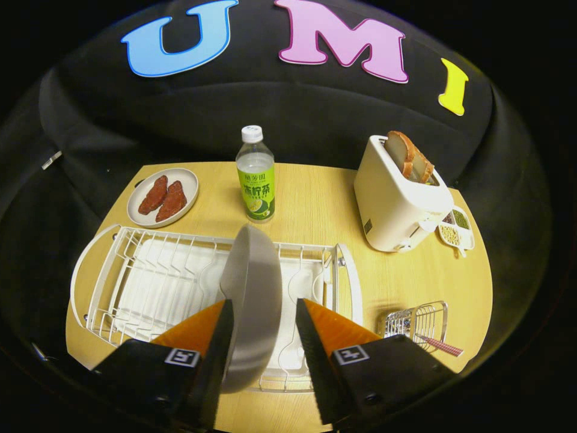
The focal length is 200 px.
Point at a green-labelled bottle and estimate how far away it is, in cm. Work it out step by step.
Pixel: (255, 180)
Edges: (238, 174), (274, 173)
Size in the image = √((274 − 238)² + (174 − 173)²) = 36 px
Real size ≈ 5.6 cm
Depth = focal length × real size ÷ size in the image = 200 × 5.6 ÷ 36 = 31.1 cm
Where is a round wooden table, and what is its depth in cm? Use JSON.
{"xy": [321, 204], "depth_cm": 42.0}
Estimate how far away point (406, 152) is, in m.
0.230
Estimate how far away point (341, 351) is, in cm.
6.4
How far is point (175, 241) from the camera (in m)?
0.368
